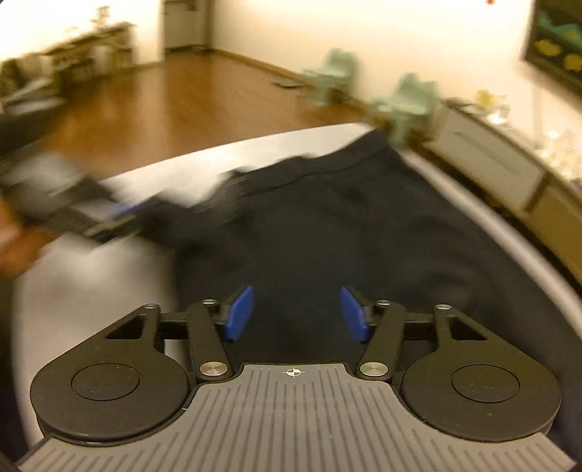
Compute the depth of the surface at (422, 137) in camera coordinates.
Answer:
It's 1.56 meters away.
hey which is further back, the surface at (200, 99) or the surface at (151, 150)
Answer:
The surface at (200, 99) is deeper.
Find the depth of the surface at (425, 58).
Answer:
The camera is 1.38 meters from the surface at (425, 58).
What depth would a depth sensor at the camera report for the surface at (403, 12)?
Answer:
It's roughly 1.33 meters from the lens.
